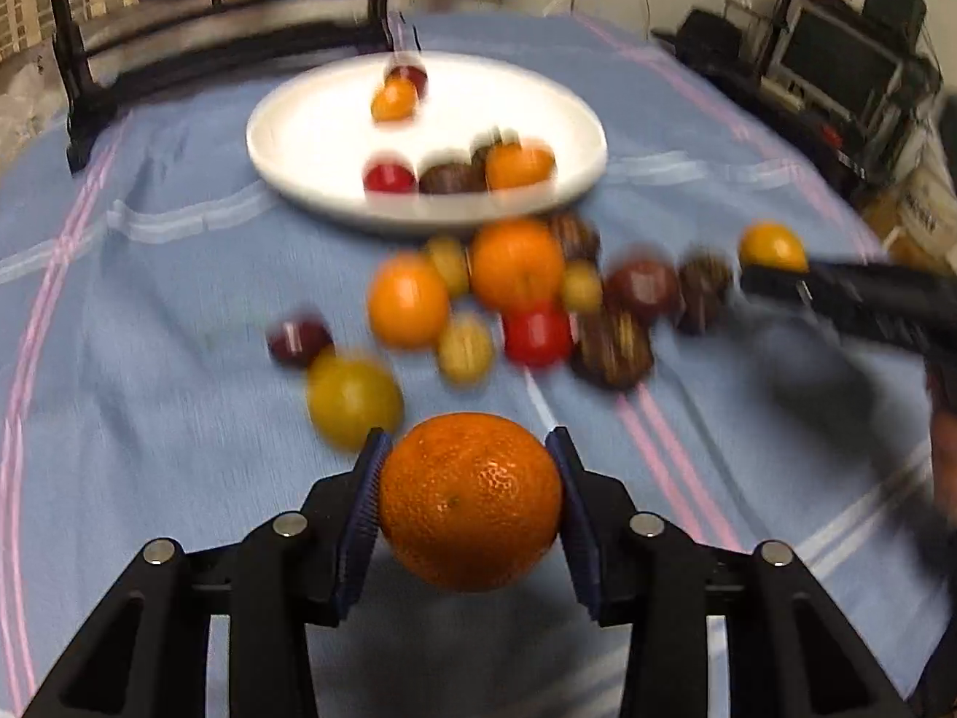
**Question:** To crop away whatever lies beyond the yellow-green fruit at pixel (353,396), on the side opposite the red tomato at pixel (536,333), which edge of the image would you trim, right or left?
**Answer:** left

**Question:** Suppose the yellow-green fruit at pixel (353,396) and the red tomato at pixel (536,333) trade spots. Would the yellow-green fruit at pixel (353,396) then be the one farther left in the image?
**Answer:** no

